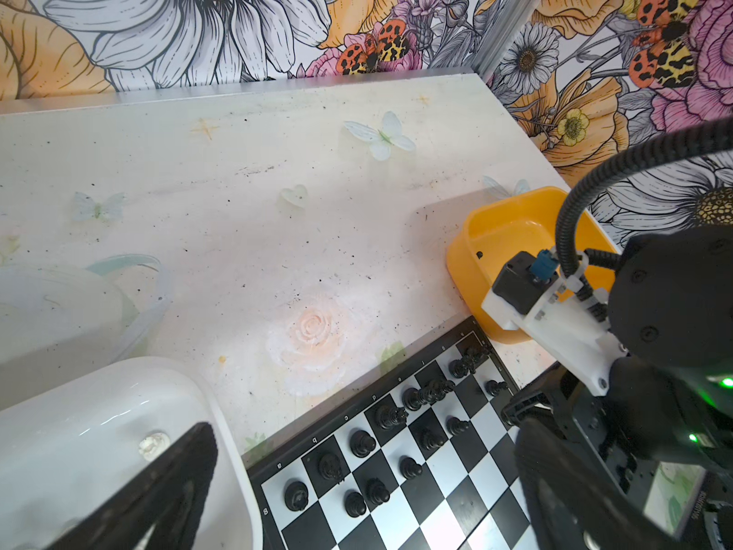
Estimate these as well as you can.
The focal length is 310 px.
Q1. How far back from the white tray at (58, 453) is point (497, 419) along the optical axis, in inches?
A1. 4.1 inches.

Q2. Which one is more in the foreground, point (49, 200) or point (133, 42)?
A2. Point (49, 200).

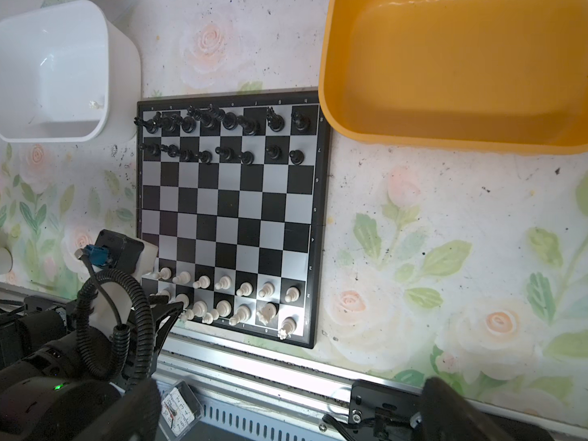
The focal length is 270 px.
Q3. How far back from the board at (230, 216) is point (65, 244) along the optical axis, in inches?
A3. 4.7 inches.

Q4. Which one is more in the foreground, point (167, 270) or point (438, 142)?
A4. Point (438, 142).

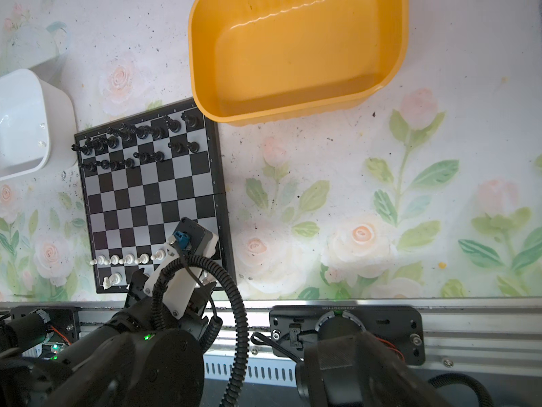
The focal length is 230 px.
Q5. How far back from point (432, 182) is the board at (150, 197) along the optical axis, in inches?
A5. 2.0 inches.

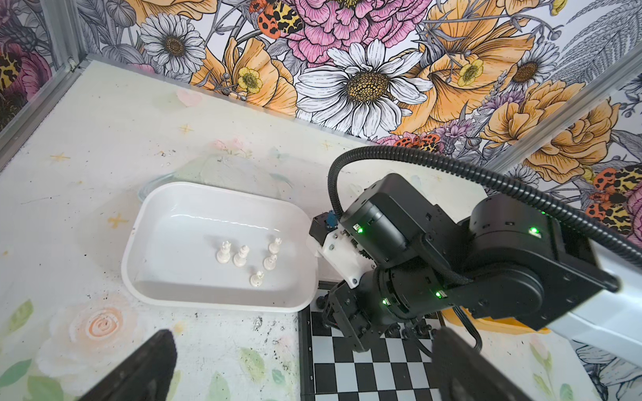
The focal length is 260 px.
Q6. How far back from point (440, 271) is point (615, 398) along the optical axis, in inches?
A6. 16.8 inches.

